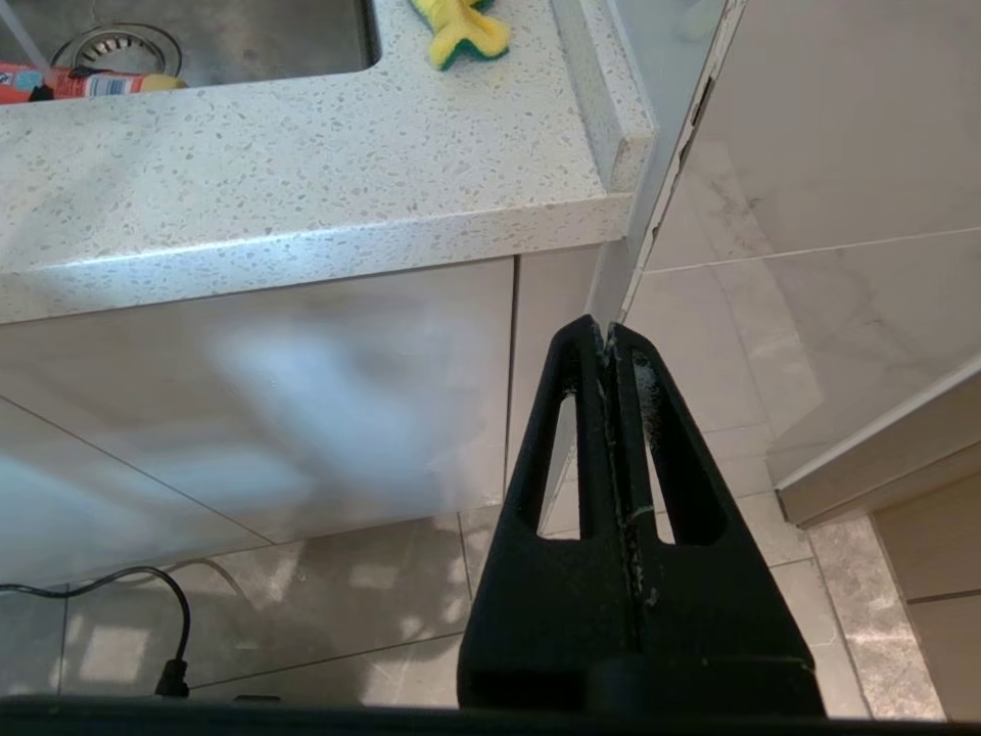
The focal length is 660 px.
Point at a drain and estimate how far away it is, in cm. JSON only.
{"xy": [122, 47], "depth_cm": 65.6}
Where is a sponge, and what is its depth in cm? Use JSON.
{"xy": [467, 32], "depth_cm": 34.5}
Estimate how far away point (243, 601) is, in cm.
105.1
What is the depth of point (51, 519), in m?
0.69
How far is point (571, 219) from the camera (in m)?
0.34
